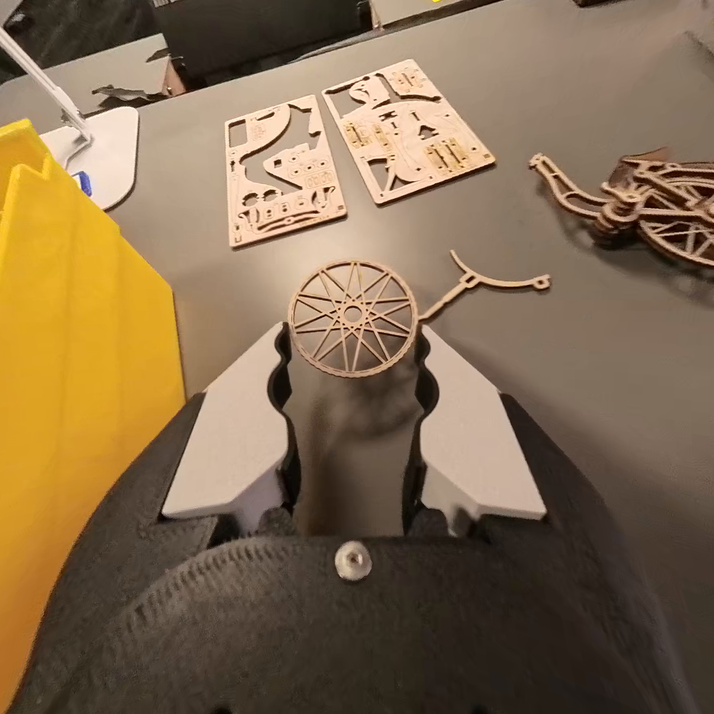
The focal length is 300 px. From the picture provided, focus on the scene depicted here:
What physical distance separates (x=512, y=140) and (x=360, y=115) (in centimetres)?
12.8

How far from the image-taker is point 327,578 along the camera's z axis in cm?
4.8

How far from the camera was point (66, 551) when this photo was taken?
8.4 cm

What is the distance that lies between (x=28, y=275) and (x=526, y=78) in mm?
354

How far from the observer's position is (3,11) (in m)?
2.597

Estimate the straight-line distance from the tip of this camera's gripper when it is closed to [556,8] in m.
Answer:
0.384

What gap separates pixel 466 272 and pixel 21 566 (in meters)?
0.212

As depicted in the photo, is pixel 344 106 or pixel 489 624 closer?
pixel 489 624

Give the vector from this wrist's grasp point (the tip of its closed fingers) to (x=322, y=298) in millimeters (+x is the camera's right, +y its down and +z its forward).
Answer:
(-19, -16, 8)

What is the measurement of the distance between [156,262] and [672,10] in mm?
473

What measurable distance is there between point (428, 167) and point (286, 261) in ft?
0.416

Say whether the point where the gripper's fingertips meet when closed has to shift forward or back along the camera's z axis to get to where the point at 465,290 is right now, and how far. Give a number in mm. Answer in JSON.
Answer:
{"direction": "forward", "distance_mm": 28}

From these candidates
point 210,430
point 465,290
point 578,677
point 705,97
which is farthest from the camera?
point 705,97

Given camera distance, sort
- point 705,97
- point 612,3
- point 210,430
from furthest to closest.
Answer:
point 612,3 → point 705,97 → point 210,430

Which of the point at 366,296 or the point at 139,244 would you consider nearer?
the point at 366,296

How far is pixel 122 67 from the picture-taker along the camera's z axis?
382 mm

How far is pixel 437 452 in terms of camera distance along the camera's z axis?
0.073m

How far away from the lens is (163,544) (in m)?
0.056

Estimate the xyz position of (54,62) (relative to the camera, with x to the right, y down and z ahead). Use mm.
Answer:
(-2226, -2168, 2207)

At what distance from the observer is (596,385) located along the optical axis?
0.485ft

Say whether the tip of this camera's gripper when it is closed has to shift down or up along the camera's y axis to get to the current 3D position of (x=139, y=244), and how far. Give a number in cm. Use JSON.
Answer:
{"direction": "up", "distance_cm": 7.6}

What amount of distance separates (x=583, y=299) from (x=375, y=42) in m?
0.340

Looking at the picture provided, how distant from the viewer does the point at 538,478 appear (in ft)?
0.223

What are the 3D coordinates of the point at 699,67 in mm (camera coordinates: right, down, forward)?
(252, -213, 221)

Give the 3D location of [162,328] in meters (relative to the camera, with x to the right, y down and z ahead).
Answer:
(-0.118, -0.017, 0.181)

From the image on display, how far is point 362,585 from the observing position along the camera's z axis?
4.8 cm

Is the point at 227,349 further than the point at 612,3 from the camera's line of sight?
No
